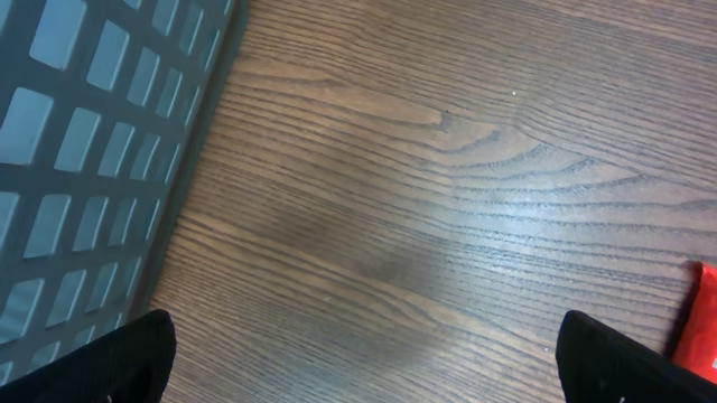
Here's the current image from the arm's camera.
Question: Robot, how far are your fingertips from the grey basket seen at (115, 66)?
Answer: About 0.148 m straight-line.

